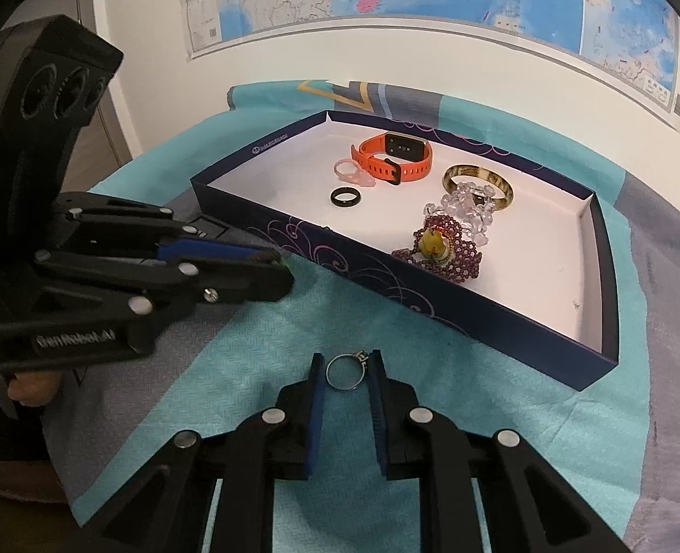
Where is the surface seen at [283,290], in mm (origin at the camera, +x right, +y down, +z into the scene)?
(-25, 6, 129)

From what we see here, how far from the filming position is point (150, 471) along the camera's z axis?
0.05 meters

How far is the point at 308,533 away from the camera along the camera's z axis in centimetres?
7.7

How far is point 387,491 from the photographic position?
88 mm

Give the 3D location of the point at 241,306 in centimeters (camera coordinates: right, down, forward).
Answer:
(-5.5, 1.6, 15.5)

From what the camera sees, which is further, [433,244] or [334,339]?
[433,244]

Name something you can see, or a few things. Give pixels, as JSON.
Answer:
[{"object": "silver ring", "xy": [359, 357]}]

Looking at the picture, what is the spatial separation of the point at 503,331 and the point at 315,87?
1.455ft

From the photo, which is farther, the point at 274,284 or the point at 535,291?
the point at 535,291

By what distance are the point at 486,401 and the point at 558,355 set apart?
40mm

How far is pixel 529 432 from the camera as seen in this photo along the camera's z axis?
0.10 metres

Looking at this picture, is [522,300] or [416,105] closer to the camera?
[522,300]

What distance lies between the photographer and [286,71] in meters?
0.41

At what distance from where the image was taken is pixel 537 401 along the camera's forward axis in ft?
0.34

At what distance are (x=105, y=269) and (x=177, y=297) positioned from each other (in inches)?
1.13

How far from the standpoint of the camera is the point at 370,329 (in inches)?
5.50

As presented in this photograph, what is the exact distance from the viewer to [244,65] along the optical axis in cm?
44.6

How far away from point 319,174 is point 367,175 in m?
0.05
